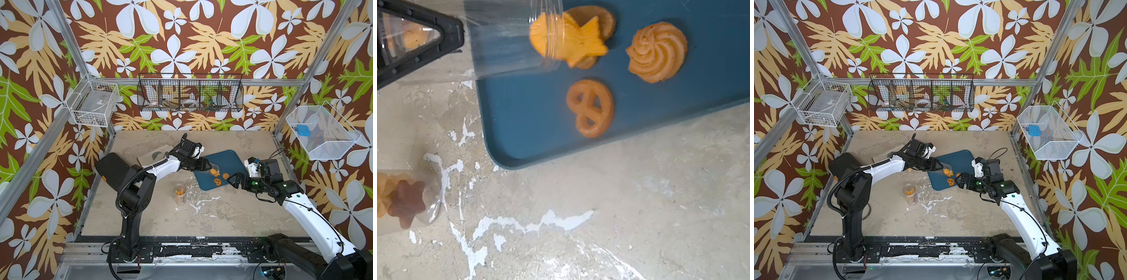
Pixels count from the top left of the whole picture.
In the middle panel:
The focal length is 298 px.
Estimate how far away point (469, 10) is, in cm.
19.1
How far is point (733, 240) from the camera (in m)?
0.196
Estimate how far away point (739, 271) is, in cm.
19.3
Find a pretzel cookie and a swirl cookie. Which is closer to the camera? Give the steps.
Pretzel cookie: at (590, 105), depth ≈ 25.0 cm
Swirl cookie: at (657, 50), depth ≈ 21.5 cm
Comparison: 21.5 < 25.0
Answer: swirl cookie
